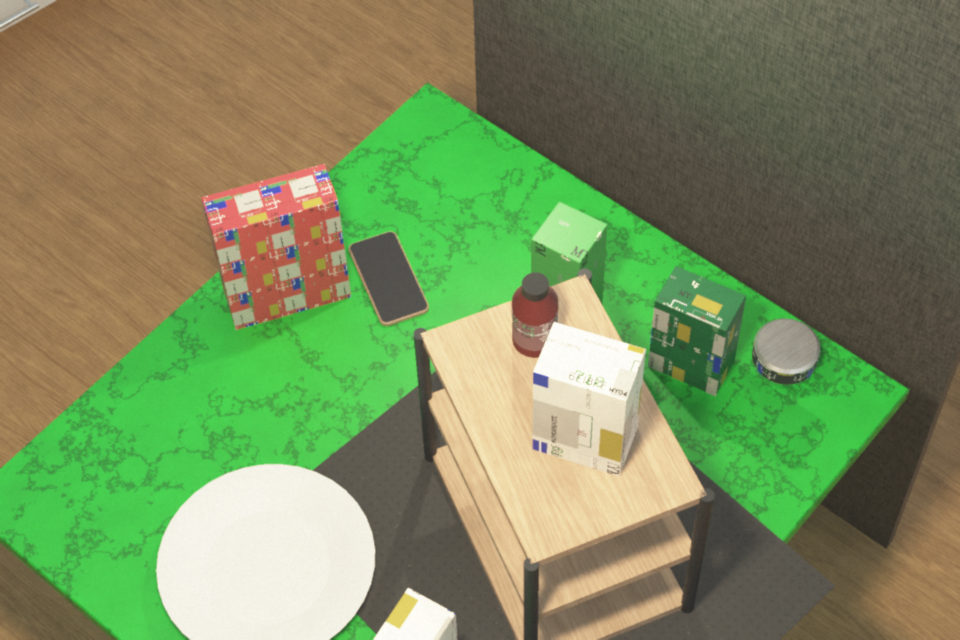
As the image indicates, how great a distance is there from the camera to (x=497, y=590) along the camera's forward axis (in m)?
2.213

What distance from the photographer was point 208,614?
2.208 meters

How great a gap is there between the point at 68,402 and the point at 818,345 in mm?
1366

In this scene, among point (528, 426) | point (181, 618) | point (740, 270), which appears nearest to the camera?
point (528, 426)

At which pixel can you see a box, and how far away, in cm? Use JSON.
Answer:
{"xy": [278, 246], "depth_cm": 232.8}

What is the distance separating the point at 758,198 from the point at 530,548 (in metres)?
0.786

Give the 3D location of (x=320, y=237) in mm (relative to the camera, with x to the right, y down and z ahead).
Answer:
(-203, -105, 2341)

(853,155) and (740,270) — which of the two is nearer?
(853,155)

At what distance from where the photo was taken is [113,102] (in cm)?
349.3

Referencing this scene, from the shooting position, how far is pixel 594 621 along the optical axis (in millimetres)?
2189

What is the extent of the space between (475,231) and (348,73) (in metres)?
1.082

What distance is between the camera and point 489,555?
2.239 meters

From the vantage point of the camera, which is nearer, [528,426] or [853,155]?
[528,426]

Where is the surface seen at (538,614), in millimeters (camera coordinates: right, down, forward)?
(65, 327, 2048)

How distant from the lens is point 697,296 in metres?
2.274

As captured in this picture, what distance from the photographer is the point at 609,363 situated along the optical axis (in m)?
1.877

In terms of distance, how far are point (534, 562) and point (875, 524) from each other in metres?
1.138

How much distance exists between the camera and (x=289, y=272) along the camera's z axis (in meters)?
2.380
